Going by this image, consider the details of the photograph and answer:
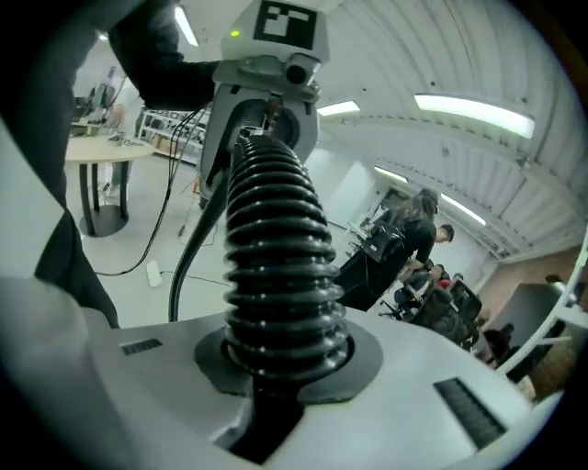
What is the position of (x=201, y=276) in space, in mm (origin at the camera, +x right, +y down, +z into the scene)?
(-808, 401, 1096)

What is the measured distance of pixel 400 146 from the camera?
2.53 metres

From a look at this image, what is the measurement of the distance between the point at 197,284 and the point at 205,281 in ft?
0.24

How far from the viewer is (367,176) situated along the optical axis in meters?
4.55

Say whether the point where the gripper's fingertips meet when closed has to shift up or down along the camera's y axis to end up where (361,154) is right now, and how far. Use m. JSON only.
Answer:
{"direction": "up", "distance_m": 2.687}

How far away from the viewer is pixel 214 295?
1029mm

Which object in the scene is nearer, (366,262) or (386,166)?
(366,262)

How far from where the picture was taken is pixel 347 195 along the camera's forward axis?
4.74m

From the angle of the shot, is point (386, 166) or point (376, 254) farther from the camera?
point (386, 166)

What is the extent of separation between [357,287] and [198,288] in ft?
4.42

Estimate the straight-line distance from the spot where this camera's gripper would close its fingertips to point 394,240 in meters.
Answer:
1.16

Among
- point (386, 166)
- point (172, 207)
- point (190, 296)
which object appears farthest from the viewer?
point (386, 166)

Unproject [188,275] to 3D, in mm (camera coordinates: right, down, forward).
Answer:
(-897, 381, 1026)

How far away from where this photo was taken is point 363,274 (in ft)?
3.51

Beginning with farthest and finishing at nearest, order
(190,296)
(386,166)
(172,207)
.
(386,166) > (172,207) > (190,296)

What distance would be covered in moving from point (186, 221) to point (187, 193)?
0.88 meters

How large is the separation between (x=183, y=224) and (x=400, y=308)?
11.411 ft

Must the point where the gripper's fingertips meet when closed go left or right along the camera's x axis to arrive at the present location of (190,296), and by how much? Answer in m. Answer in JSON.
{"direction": "left", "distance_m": 0.792}

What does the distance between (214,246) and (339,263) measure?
2.27 meters

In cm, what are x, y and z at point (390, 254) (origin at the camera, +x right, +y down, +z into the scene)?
(79.3, 17.9, 96.4)

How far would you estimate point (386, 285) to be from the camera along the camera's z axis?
1.00 m

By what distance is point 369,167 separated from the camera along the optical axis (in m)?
4.36

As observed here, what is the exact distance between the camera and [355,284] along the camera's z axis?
110.3cm

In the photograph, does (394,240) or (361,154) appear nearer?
(394,240)

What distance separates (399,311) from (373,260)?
179.8cm

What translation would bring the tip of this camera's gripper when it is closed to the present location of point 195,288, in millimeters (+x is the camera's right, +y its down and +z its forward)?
(-791, 416, 868)

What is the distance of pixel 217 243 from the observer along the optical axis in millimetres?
1533
